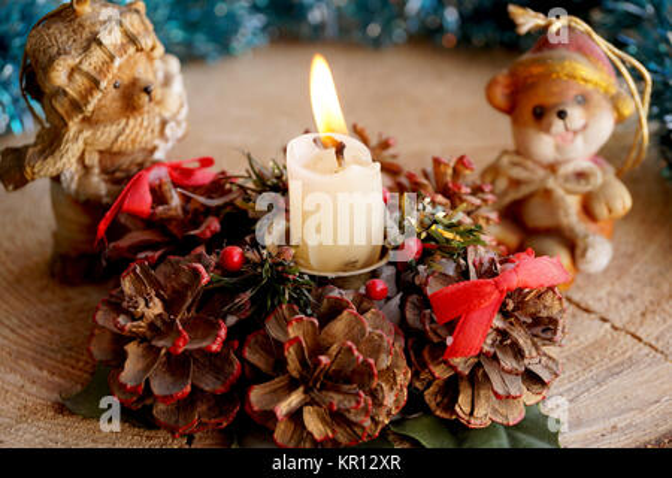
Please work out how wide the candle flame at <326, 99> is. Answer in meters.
0.008 metres
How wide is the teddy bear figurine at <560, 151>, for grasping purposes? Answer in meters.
0.043 metres
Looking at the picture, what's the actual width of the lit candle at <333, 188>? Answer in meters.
0.025 metres
